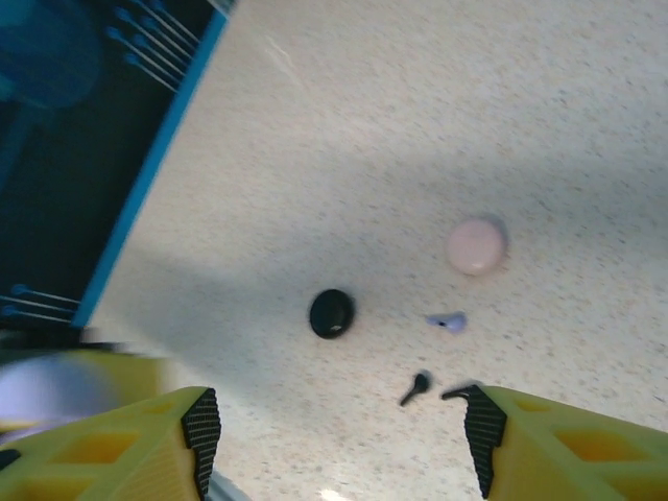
From the camera's perspective, if the gripper moves sideways to knock the loose lavender earbud near (449, 321) aside, is the gripper side farthest from the loose lavender earbud near (449, 321) its right or left?
left
If someone accidentally deleted half the image and the loose lavender earbud near (449, 321) vanished, which half went, right or left?
right
